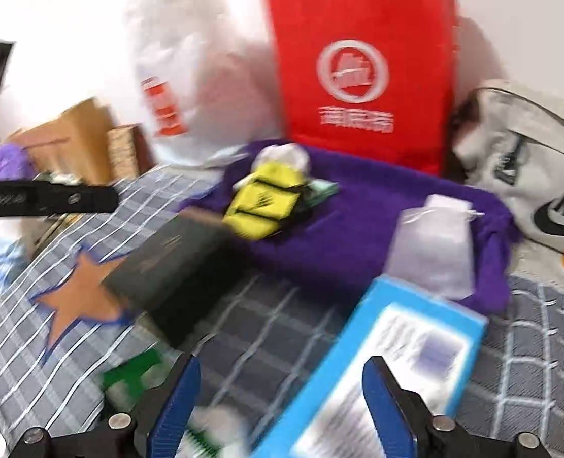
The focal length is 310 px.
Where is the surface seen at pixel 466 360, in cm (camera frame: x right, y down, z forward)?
(11.5, 7.7, 15.6)

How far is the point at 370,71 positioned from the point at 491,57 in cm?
20.0

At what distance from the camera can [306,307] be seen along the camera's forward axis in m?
0.275

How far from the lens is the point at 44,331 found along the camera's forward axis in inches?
11.30

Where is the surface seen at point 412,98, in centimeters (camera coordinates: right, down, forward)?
(15.4, -16.3, 33.0)

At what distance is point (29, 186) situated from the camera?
0.393ft

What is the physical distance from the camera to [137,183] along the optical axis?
0.518 meters

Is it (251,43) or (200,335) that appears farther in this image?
(251,43)

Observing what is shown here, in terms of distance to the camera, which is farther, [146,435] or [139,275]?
[139,275]

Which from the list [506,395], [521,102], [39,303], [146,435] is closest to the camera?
[146,435]

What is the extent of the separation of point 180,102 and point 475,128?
1.319 feet

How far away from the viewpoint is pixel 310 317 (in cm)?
26.5

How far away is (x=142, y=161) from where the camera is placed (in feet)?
2.853

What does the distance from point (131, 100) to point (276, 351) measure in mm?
839

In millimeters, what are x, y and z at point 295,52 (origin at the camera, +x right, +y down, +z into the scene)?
(18, -241, 375)

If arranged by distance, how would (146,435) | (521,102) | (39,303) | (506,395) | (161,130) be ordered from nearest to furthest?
1. (146,435)
2. (506,395)
3. (521,102)
4. (39,303)
5. (161,130)

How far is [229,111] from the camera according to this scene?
0.436 metres

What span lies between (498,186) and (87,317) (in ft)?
1.665

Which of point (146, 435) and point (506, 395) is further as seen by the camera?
point (506, 395)

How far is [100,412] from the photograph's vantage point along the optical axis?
205mm

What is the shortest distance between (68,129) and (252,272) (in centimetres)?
91.7

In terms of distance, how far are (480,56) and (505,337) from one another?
38.0cm

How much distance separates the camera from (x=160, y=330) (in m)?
0.235
